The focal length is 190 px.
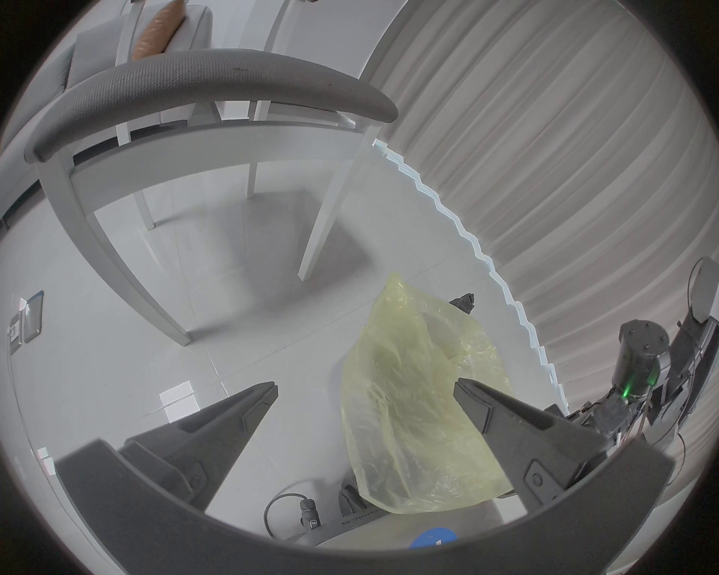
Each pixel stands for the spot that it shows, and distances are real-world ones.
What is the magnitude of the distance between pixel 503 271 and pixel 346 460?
1.344m

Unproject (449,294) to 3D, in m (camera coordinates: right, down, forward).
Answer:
(0.389, 0.024, 0.801)

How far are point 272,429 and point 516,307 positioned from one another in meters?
1.521

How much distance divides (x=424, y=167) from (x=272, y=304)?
1454 mm

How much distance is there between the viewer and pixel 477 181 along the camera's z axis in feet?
3.435

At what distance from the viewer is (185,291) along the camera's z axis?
36.5cm

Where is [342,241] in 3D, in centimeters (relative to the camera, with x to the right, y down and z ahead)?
(-6.1, -16.5, 66.6)

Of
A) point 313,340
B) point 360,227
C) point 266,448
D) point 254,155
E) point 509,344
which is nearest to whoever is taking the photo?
point 254,155

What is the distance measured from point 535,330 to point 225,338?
167.6 cm

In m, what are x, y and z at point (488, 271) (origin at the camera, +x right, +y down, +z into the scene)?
(0.851, -0.116, 1.148)

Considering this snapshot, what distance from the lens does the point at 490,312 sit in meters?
0.907

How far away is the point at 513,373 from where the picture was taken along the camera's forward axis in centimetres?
78.0

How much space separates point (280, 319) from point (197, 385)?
23.9 centimetres

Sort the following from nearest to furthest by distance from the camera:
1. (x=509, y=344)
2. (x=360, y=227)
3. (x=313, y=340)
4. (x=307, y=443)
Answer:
1. (x=307, y=443)
2. (x=313, y=340)
3. (x=360, y=227)
4. (x=509, y=344)

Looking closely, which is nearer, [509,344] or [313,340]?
[313,340]

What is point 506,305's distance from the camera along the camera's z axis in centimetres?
107.0

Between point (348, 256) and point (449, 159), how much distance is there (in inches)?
43.84

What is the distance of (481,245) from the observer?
1.186 metres

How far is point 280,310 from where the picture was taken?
457mm

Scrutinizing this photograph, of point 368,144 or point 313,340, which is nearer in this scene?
point 368,144

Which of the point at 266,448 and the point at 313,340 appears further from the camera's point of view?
the point at 313,340

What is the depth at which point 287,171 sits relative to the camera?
73.4 cm

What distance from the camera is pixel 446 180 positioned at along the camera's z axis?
122.4 centimetres
